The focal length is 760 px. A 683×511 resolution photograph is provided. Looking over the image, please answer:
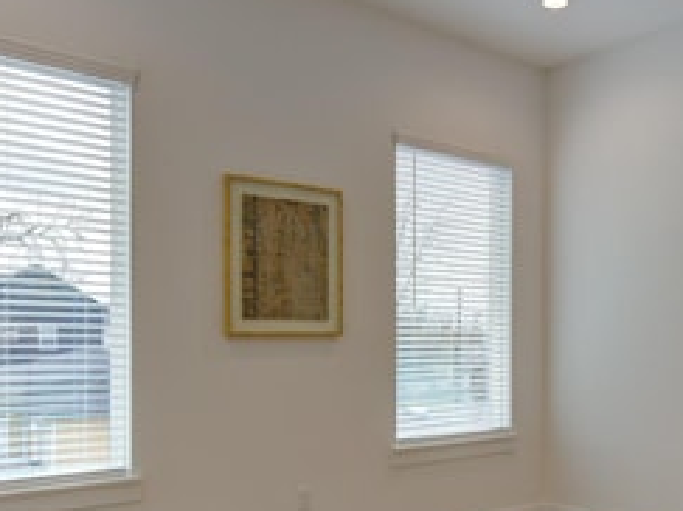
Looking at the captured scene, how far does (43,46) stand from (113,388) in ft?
4.56

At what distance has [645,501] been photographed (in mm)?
3998

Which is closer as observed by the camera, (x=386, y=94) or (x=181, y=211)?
(x=181, y=211)

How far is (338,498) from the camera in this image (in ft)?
12.7

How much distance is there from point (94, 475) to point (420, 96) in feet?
8.43

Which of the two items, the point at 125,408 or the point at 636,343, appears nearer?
the point at 125,408

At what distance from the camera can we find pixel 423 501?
415 centimetres

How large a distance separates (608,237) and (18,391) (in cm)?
317

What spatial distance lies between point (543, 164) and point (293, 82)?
1.82 m

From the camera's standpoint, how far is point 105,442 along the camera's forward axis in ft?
11.0

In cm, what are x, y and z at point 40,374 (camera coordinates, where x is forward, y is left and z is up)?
(324, 115, -49)

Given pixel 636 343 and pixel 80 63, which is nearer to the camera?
pixel 80 63

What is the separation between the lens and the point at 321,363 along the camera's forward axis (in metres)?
3.90

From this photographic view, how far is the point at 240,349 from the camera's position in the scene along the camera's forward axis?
3.66 m

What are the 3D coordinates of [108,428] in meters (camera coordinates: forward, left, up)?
(3.35, 0.94, -0.74)

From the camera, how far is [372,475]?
4.00 metres

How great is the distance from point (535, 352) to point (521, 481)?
0.83 m

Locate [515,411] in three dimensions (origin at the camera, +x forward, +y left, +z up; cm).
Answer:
(463, -112, -100)

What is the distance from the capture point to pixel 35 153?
3.30 meters

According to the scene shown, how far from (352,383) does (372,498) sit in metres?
0.63

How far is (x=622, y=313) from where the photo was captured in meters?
4.27
